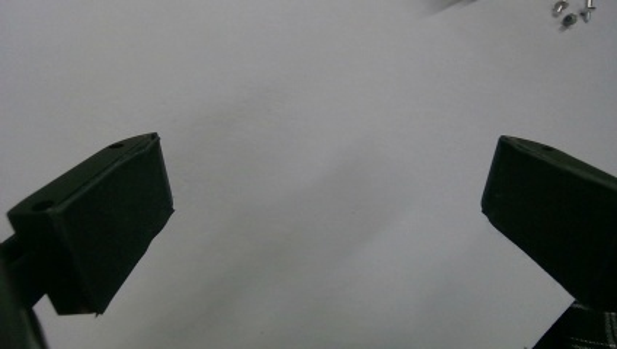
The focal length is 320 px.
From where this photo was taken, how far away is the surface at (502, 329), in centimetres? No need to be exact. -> 15 cm
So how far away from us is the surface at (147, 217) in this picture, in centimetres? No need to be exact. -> 8 cm
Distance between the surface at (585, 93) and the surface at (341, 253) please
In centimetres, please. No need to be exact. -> 22 cm
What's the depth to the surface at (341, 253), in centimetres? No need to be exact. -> 16 cm
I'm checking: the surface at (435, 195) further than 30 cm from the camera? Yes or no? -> No
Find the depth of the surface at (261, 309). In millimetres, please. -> 143 mm
